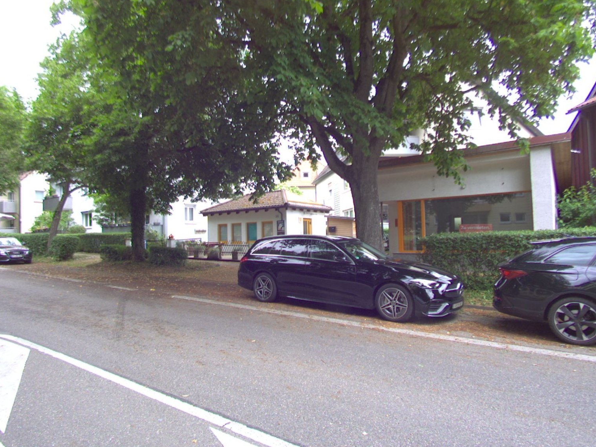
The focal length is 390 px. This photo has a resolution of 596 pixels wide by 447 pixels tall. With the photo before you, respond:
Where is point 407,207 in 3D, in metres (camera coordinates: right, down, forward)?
(4.30, -0.60, 16.07)

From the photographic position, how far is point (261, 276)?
8.36 m

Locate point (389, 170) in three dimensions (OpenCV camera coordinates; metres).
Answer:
(3.37, -1.92, 14.98)

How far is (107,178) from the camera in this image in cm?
1306

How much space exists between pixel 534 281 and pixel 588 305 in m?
0.64

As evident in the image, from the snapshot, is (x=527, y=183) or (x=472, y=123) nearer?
(x=472, y=123)

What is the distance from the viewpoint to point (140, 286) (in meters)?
10.9

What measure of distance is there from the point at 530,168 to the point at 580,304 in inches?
340

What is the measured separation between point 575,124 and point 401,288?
47.6 ft

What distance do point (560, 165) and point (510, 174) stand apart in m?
2.24

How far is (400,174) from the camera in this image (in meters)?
15.1

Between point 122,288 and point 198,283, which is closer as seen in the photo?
point 122,288

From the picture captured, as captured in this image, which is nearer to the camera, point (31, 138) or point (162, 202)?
point (31, 138)

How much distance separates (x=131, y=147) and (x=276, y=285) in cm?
712

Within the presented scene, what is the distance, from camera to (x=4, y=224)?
4275 cm

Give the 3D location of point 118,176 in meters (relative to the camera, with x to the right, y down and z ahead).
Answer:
(-6.10, -1.56, 12.86)

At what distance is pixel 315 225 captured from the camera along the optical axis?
23515 mm

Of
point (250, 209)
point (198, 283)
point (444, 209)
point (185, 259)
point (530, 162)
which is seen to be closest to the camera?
point (198, 283)

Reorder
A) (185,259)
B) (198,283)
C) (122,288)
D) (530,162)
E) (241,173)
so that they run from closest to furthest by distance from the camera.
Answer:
(122,288), (198,283), (530,162), (185,259), (241,173)

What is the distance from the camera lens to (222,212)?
907 inches

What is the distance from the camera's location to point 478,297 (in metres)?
8.40

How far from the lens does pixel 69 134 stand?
13566mm

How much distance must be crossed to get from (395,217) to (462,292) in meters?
10.3
